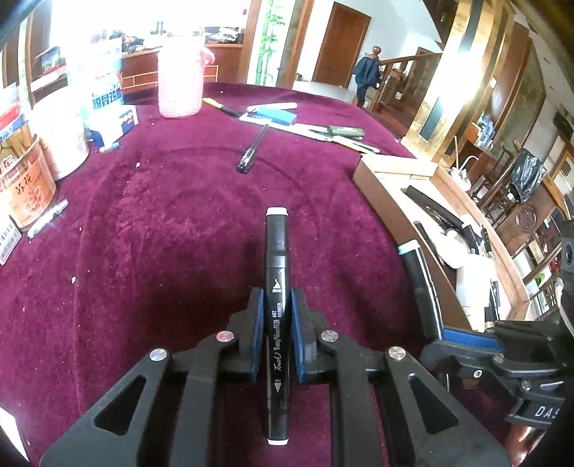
> For this image, is the camera closer to the spot at (x=390, y=128) or not, when compared with the spot at (x=165, y=163)? True or false?
false
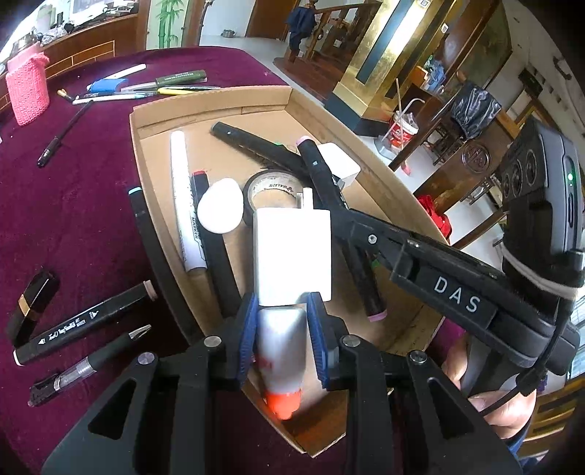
> For this image, is the camera closer to the spot at (x=295, y=149) or not, when compared with the spot at (x=371, y=241)? True or false?
false
